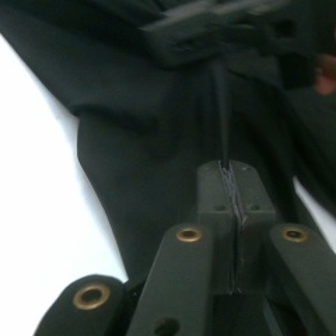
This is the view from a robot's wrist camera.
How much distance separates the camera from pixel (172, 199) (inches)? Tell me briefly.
I'd say 6.9 inches.
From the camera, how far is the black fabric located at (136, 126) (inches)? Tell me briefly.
It's 7.7 inches away.
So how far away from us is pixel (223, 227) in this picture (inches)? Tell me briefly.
Approximately 3.1 inches.
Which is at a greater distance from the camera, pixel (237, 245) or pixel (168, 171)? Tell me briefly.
Looks like pixel (168, 171).
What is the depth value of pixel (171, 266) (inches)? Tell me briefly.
I'd estimate 2.4 inches.
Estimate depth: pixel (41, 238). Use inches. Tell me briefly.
5.8 inches or so.
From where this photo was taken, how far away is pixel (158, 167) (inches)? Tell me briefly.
The camera is 7.3 inches from pixel (158, 167).
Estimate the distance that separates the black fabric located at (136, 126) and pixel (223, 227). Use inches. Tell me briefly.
Best guess: 5.1 inches.
